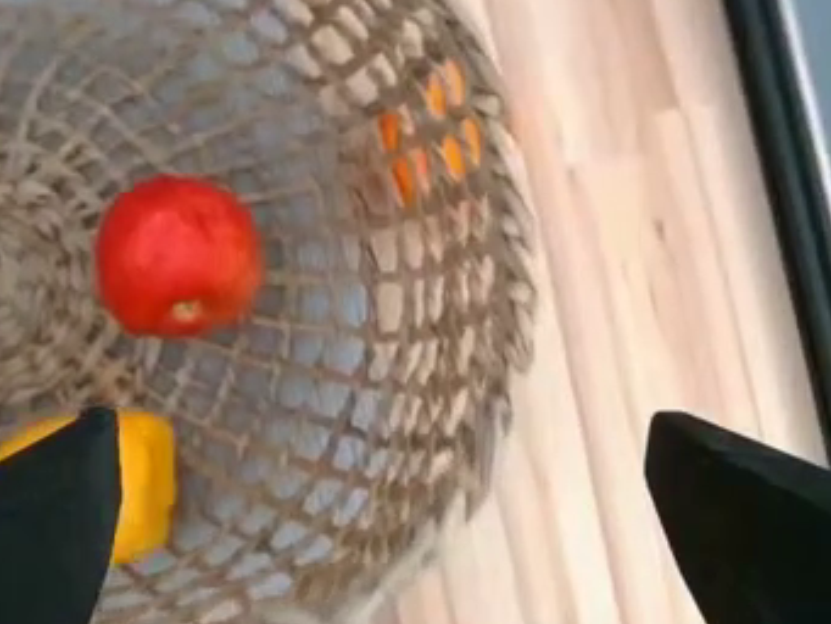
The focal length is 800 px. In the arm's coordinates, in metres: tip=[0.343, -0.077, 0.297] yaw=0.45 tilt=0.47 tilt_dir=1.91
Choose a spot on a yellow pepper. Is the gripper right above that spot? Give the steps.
Yellow pepper: pixel (147, 442)
Going straight down, the gripper lands at: (313, 399)
Gap right in the picture ~ -0.077 m
Gap up in the picture ~ -0.018 m
Picture right, in the arm's axes = (cos(yaw), sin(yaw)) = (cos(0.45), sin(0.45)) = (0.900, 0.435)
Picture up, in the arm's axes = (-sin(yaw), cos(yaw)) = (-0.435, 0.900)
Move = gap right * picture right + gap up * picture up = -0.077 * (0.900, 0.435) + (-0.018) * (-0.435, 0.900) = (-0.061, -0.050) m
Goal = tip + move = (0.343, -0.077) + (-0.061, -0.050) = (0.282, -0.127) m
Length of the move = sqrt((-0.061)**2 + (-0.050)**2) = 0.079 m
Lined up (within 0.02 m)? 0.079 >= 0.02, so no
